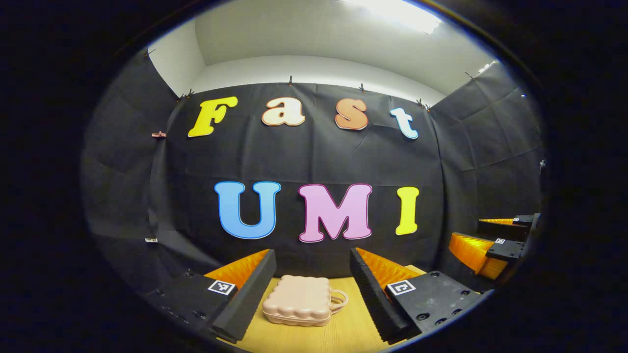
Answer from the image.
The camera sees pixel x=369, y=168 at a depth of 81.8 centimeters.
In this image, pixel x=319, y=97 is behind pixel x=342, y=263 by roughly 21.9 centimeters.
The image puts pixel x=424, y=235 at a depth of 75.9 centimeters.
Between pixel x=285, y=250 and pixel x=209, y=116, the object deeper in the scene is pixel x=209, y=116.
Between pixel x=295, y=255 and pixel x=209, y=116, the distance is 110.1 centimeters.
